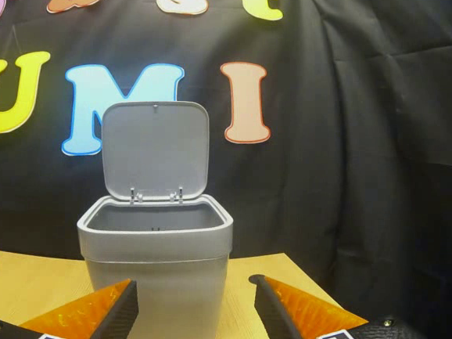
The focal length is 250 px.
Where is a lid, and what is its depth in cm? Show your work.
Pixel: (156, 131)
Opposite edges: (102, 151), (208, 151)
Size in the image = 208 - 102 = 106 px
Real size ≈ 19.3 cm
Depth = focal length · real size / size in the image = 250 · 19.3 / 106 = 45.5 cm
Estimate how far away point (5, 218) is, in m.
0.58
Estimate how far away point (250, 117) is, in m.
0.72
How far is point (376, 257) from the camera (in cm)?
64.0
